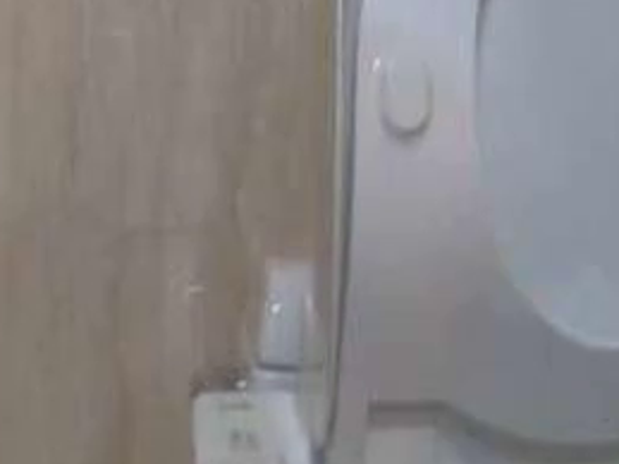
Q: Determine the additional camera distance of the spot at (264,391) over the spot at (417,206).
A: 13.6 cm
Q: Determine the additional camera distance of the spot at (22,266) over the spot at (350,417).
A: 27.6 cm
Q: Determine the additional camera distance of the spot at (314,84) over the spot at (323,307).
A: 30.8 cm
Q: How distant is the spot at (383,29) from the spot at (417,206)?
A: 9.4 cm
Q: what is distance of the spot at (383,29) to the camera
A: 55.9 cm
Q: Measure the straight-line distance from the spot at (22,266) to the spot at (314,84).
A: 36.1 cm
